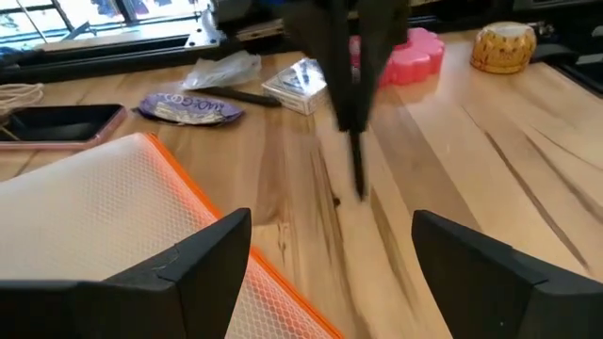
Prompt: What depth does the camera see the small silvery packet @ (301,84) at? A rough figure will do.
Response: Roughly 340 millimeters

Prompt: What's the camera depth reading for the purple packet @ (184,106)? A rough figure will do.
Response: Roughly 342 millimeters

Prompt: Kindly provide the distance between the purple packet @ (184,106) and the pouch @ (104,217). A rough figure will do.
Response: Roughly 154 millimeters

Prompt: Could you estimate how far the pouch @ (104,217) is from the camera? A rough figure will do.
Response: Roughly 235 millimeters

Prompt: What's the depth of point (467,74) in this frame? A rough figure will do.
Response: Roughly 356 millimeters

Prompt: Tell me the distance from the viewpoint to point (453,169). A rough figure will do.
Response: Roughly 253 millimeters

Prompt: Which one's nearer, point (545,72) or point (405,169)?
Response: Point (405,169)

